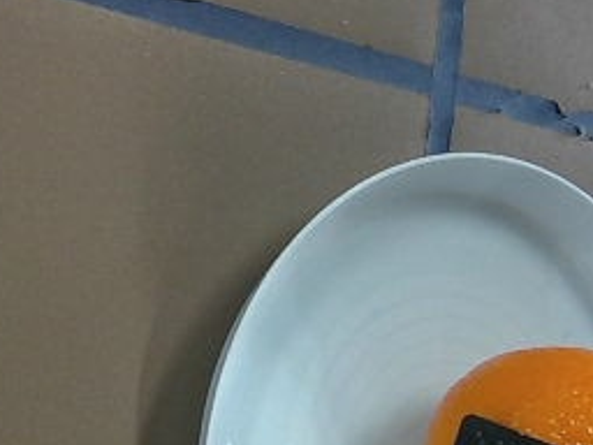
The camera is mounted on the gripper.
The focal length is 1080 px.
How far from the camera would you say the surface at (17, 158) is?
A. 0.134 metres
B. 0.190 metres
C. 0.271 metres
C

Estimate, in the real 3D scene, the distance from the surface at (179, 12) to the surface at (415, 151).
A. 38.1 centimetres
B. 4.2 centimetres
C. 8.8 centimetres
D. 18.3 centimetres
C

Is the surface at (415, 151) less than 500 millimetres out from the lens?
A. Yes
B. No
A

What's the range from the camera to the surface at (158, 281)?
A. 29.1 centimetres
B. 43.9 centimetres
A

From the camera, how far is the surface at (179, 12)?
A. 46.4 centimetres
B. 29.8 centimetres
B

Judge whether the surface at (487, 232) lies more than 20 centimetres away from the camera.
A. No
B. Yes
B

